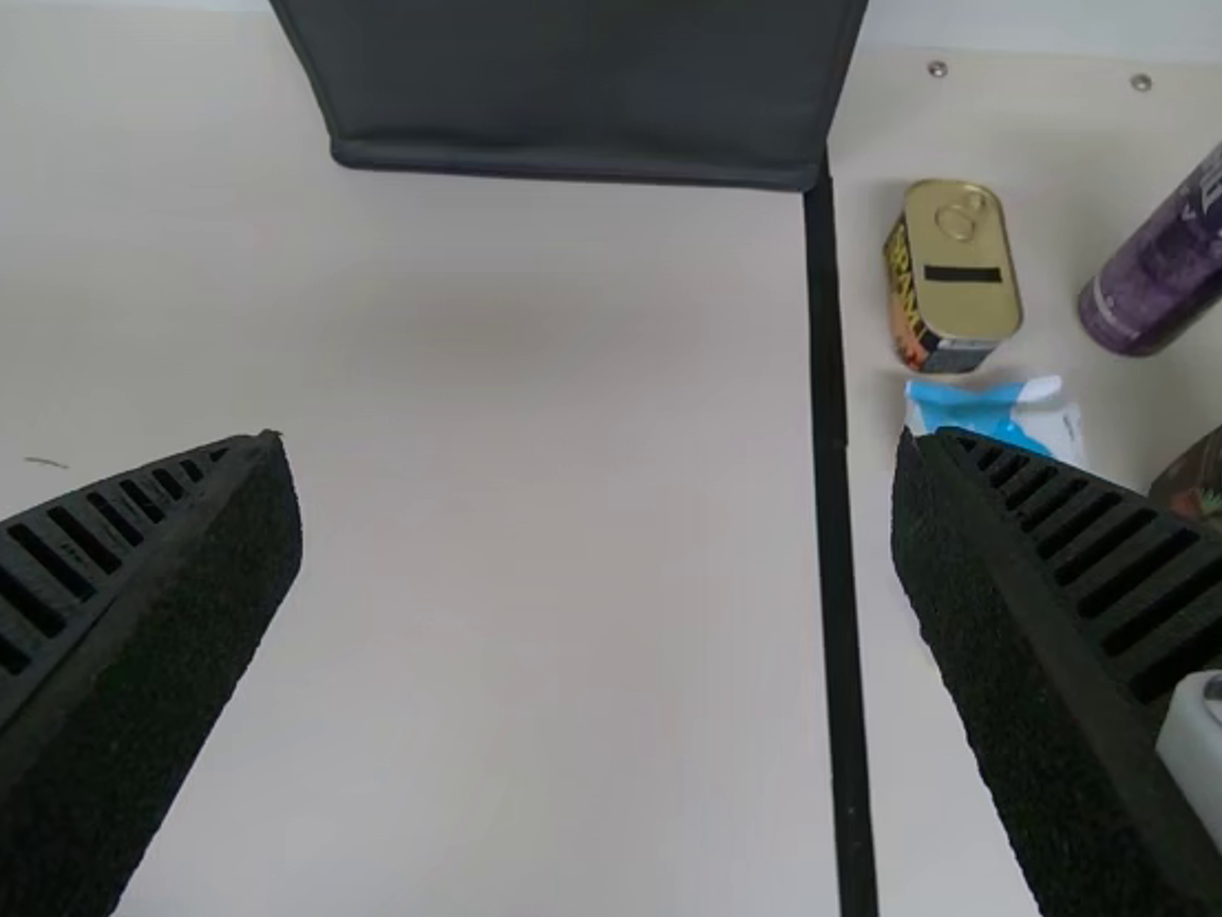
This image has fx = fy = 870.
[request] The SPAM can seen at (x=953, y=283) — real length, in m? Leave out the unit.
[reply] 0.109
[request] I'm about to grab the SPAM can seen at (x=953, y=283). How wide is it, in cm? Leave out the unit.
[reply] 6.5
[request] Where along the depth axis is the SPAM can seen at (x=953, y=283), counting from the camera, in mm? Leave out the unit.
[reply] 461
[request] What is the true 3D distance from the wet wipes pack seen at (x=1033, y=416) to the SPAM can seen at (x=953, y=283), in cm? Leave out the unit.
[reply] 8.1
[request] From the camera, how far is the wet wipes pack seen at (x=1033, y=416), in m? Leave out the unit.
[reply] 0.450
